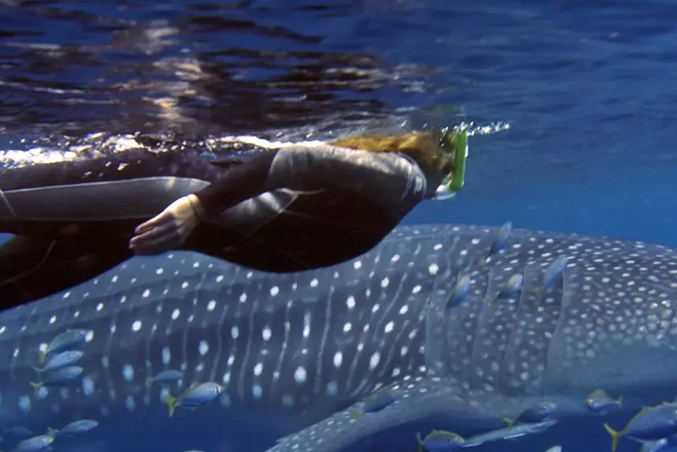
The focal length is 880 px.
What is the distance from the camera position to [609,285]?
710 cm

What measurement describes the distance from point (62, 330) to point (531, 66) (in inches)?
270

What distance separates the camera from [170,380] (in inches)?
333

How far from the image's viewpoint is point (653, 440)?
6.62m

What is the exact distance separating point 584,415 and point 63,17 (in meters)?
5.30

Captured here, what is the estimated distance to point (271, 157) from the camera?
445 cm

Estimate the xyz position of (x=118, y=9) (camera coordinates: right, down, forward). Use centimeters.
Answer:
(-174, -171, 749)

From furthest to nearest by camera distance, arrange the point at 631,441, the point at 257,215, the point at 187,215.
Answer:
the point at 631,441 → the point at 257,215 → the point at 187,215

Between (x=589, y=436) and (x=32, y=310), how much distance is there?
6.20m

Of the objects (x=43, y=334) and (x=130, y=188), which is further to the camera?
(x=43, y=334)

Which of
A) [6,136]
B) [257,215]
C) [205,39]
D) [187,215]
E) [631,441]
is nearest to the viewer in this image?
[187,215]

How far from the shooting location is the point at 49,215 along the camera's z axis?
495cm

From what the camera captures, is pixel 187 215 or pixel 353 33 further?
pixel 353 33

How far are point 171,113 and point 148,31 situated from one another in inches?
110

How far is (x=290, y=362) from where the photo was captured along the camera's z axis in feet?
25.9

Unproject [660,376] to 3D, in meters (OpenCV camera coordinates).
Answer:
(2.53, 1.18, 6.66)

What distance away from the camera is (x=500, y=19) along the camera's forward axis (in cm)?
916

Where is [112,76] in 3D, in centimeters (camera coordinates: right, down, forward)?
(-221, -145, 920)

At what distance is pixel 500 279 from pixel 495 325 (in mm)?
516

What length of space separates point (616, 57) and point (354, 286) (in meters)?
6.52

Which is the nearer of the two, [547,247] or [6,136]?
[547,247]

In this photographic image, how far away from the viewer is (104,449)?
9438mm

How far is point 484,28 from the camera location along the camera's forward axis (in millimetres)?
9381
